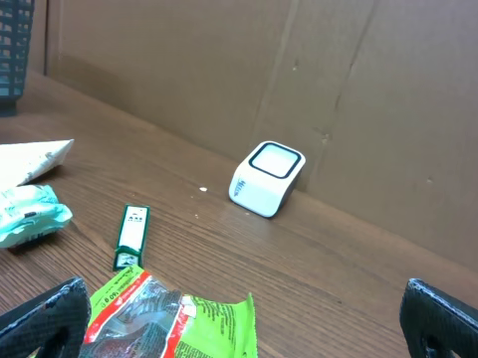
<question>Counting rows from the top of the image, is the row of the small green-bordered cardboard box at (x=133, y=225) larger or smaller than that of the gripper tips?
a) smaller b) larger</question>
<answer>a</answer>
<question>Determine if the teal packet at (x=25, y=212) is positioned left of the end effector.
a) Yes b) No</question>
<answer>a</answer>
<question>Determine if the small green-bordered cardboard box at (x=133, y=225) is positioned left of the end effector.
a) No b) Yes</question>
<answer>b</answer>
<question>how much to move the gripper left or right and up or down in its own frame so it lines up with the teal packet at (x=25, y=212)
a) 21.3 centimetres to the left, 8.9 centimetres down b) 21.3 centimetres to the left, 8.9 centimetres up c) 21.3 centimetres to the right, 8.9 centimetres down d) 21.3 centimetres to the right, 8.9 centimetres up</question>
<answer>a</answer>
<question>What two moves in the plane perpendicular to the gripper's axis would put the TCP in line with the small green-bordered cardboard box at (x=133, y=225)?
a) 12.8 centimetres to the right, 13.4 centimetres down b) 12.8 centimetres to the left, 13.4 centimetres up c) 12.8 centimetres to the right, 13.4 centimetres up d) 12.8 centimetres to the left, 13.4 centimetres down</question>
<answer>d</answer>
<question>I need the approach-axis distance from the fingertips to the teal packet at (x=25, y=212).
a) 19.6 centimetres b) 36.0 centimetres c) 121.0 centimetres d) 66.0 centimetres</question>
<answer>a</answer>
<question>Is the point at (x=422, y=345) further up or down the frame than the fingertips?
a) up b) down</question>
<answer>b</answer>
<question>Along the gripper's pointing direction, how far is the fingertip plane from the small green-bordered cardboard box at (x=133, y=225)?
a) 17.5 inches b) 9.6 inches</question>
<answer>b</answer>
